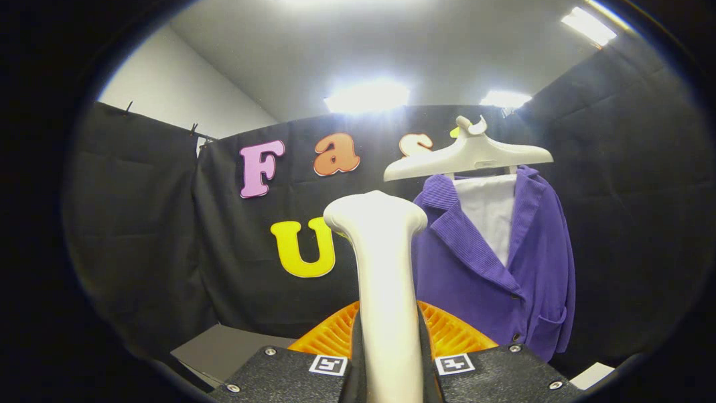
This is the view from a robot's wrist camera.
nearest to cam (the garment steamer seen at x=388, y=306|the white inner garment seen at x=491, y=209) - the garment steamer
nearest to cam (pixel x=378, y=53|pixel x=256, y=149) - pixel x=256, y=149
nearest to cam (pixel x=297, y=90|pixel x=203, y=225) - pixel x=203, y=225
nearest to cam (pixel x=357, y=61|pixel x=395, y=259) - pixel x=395, y=259
